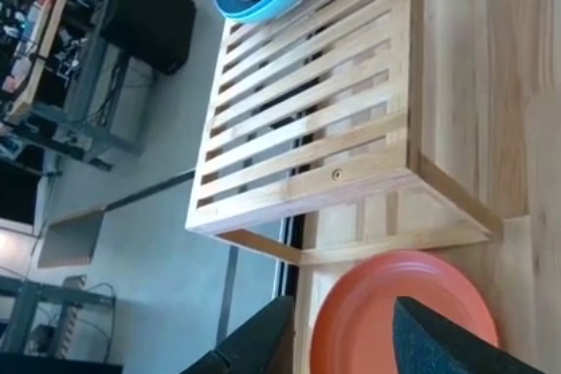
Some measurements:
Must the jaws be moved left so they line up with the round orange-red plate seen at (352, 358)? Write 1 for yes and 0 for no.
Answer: 0
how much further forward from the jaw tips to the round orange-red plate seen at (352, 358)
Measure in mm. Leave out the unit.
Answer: 285
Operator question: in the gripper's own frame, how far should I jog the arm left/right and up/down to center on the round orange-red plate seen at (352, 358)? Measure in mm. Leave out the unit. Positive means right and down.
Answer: (34, 213)
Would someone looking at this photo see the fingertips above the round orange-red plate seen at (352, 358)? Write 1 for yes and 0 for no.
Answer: 1
